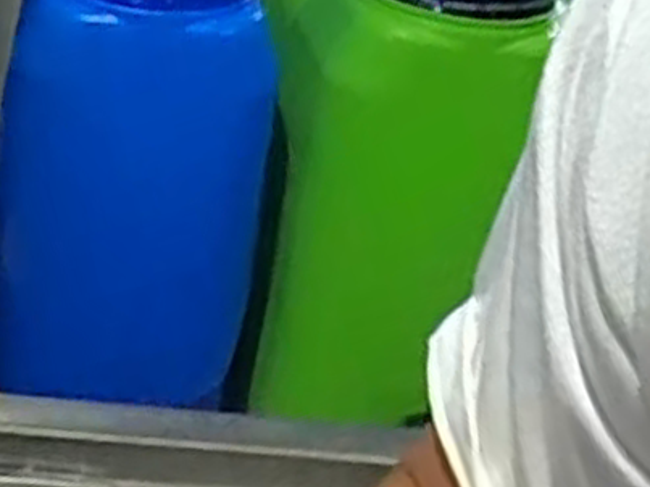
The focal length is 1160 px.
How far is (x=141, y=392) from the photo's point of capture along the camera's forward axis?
903 millimetres

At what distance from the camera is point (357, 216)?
0.89m

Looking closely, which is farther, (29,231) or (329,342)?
(329,342)

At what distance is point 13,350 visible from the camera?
87.0cm

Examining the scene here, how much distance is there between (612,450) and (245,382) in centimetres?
65.6

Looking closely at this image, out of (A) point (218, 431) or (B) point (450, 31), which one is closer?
(A) point (218, 431)

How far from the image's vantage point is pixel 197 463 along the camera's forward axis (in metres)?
0.60

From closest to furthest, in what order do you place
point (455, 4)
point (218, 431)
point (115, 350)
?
point (218, 431), point (455, 4), point (115, 350)

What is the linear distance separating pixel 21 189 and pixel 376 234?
279mm

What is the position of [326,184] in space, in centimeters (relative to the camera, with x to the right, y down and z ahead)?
(0.0, -4.3, 85.0)

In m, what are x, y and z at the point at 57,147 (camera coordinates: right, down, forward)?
(-0.178, -0.063, 0.758)

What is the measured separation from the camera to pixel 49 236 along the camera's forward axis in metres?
0.81

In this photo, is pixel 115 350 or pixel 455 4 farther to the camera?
pixel 115 350

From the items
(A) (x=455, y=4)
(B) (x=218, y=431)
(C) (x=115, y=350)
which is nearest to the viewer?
(B) (x=218, y=431)

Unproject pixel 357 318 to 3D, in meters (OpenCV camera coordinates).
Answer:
(0.024, 0.059, 0.954)

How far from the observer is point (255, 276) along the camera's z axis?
874 mm

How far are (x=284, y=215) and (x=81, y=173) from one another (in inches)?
6.06

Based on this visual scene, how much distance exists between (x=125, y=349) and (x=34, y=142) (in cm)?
20.3

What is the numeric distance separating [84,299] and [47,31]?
0.809 ft

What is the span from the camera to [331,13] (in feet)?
2.73

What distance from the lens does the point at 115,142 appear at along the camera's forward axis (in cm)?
76.7

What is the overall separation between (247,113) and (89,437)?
0.27 meters

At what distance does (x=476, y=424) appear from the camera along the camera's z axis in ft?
1.15
